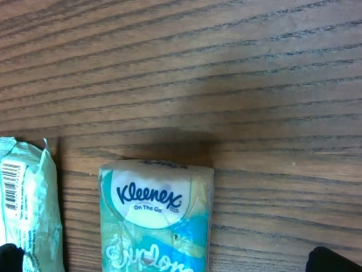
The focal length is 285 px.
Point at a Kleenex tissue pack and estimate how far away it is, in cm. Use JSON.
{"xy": [155, 236], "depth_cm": 12.5}
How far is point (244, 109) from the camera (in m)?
0.14
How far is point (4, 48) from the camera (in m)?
0.16
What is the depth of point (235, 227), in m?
0.15
